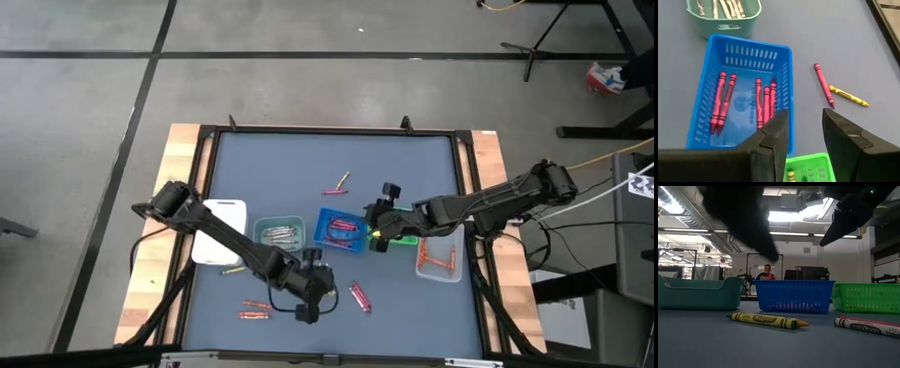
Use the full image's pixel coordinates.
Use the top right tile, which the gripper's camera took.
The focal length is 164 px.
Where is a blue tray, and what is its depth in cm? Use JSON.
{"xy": [709, 91], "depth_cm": 21.0}
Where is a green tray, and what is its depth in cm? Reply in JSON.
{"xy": [808, 169], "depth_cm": 22.0}
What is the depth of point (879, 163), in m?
0.049
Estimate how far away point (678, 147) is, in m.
0.201
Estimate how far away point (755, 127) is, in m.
0.236
